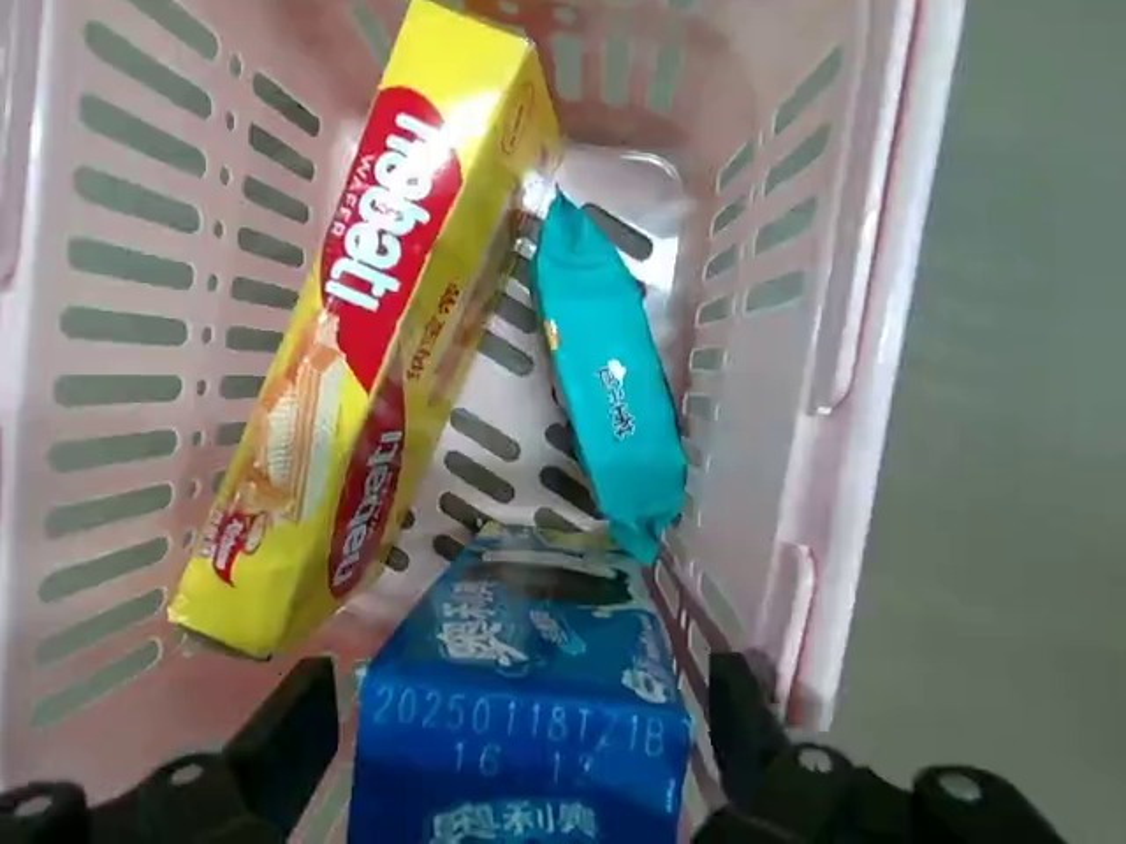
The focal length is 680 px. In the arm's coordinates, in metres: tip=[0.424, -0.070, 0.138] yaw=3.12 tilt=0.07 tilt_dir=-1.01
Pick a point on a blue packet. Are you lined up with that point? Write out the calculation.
Blue packet: at (525, 716)
Where the gripper would land: (527, 663)
Offset right in the picture: about 0.004 m
Offset up in the picture: about 0.007 m, ignoring height (the point only appears below the landing spot because of the viewpoint)
Picture right, in the arm's axes = (cos(yaw), sin(yaw)) = (cos(3.12), sin(3.12)) = (-1.000, 0.022)
Picture up, in the arm's axes = (-sin(yaw), cos(yaw)) = (-0.022, -1.000)
Move = offset right * picture right + offset up * picture up = 0.004 * (-1.000, 0.022) + 0.007 * (-0.022, -1.000) = (-0.004, -0.007) m
New position = tip + move = (0.424, -0.070) + (-0.004, -0.007) = (0.420, -0.077) m
Distance to move = sqrt((-0.004)^2 + (-0.007)^2) = 0.008 m
Lined up (within 0.02 m)? 0.008 < 0.02, so yes
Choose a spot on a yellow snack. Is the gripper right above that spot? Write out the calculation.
Yellow snack: at (365, 377)
Where the gripper would land: (527, 663)
Offset right in the picture: about -0.050 m
Offset up in the picture: about 0.066 m
Picture right, in the arm's axes = (cos(yaw), sin(yaw)) = (cos(3.12), sin(3.12)) = (-1.000, 0.022)
Picture up, in the arm's axes = (-sin(yaw), cos(yaw)) = (-0.022, -1.000)
Move = offset right * picture right + offset up * picture up = -0.050 * (-1.000, 0.022) + 0.066 * (-0.022, -1.000) = (0.049, -0.067) m
New position = tip + move = (0.424, -0.070) + (0.049, -0.067) = (0.473, -0.137) m
Distance to move = sqrt(0.049^2 + (-0.067)^2) = 0.083 m
Lined up (within 0.02 m)? 0.083 >= 0.02, so no
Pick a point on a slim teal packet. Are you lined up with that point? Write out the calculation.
Slim teal packet: at (616, 396)
Where the gripper would land: (527, 663)
Offset right in the picture: about 0.024 m
Offset up in the picture: about 0.059 m
Picture right, in the arm's axes = (cos(yaw), sin(yaw)) = (cos(3.12), sin(3.12)) = (-1.000, 0.022)
Picture up, in the arm's axes = (-sin(yaw), cos(yaw)) = (-0.022, -1.000)
Move = offset right * picture right + offset up * picture up = 0.024 * (-1.000, 0.022) + 0.059 * (-0.022, -1.000) = (-0.025, -0.058) m
New position = tip + move = (0.424, -0.070) + (-0.025, -0.058) = (0.399, -0.128) m
Distance to move = sqrt((-0.025)^2 + (-0.058)^2) = 0.063 m
Lined up (within 0.02 m)? 0.063 >= 0.02, so no
